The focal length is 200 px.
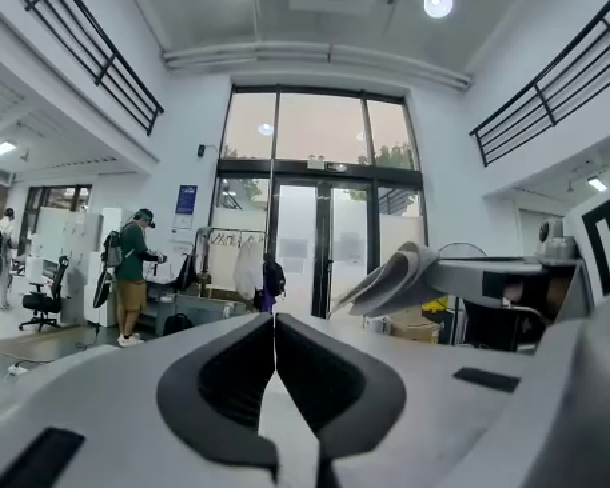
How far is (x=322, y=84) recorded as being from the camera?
130.51 inches

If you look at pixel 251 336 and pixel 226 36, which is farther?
pixel 226 36

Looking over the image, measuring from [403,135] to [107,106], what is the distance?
485.5 centimetres

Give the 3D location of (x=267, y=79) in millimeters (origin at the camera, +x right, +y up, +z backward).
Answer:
(-641, 3215, -3126)

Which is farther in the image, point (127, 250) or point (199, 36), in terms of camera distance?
point (199, 36)

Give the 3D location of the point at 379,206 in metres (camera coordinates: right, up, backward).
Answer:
(1.266, 0.616, -3.318)

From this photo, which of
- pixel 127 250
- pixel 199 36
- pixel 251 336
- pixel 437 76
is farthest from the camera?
pixel 437 76

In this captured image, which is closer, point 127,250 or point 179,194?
point 127,250

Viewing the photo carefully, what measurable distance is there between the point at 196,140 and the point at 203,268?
2.11 meters

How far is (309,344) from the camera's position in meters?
0.09

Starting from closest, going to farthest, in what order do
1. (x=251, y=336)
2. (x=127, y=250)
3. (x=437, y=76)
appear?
(x=251, y=336), (x=127, y=250), (x=437, y=76)

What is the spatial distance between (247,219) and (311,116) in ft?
7.51

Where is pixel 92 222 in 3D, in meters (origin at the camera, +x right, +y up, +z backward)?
(-3.176, 0.228, -2.059)

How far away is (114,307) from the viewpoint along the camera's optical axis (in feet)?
6.67

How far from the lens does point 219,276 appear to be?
9.100ft

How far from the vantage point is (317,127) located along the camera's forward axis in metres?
3.33

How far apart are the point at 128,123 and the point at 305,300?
3.60 metres

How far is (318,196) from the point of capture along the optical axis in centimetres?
319.4

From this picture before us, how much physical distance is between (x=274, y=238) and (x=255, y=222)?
0.38m

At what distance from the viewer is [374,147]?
11.148 ft

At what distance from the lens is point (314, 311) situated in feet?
9.78

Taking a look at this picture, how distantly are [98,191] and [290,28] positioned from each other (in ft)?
15.69

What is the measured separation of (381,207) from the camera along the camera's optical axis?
3317mm
